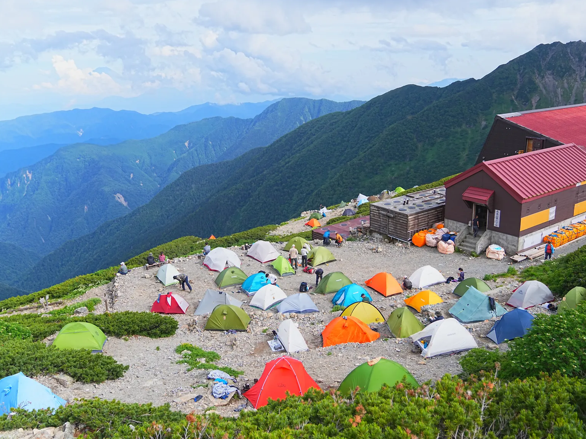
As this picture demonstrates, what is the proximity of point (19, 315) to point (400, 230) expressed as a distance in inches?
918

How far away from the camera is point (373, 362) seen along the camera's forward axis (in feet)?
39.5

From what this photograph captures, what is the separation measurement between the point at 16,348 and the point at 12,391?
12.6 feet

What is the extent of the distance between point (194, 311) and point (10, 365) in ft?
30.1

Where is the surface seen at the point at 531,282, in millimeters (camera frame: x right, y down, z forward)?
(10145, 2699, 18540)

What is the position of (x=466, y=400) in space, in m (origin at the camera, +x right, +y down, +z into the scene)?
(3.11, 3.24, 7.82)

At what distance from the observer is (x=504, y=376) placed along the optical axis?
10077 millimetres

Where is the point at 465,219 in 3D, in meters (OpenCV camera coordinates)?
(11.10, -0.02, 28.11)

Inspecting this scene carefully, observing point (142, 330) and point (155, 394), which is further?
point (142, 330)

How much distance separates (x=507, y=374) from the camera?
397 inches

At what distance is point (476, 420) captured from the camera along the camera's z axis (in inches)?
287

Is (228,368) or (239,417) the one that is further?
(228,368)

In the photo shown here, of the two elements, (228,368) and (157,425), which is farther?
(228,368)

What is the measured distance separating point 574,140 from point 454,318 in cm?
2683

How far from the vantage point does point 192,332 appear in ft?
64.2

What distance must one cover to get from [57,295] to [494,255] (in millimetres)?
30954

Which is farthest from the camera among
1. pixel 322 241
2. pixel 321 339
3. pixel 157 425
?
pixel 322 241

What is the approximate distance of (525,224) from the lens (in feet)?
83.9

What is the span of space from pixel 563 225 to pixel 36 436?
2942cm

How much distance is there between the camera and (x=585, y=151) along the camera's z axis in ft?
110

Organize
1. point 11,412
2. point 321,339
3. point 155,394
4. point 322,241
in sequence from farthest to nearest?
point 322,241 → point 321,339 → point 155,394 → point 11,412

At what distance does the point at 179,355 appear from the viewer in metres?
16.6

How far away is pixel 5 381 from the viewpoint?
1240cm
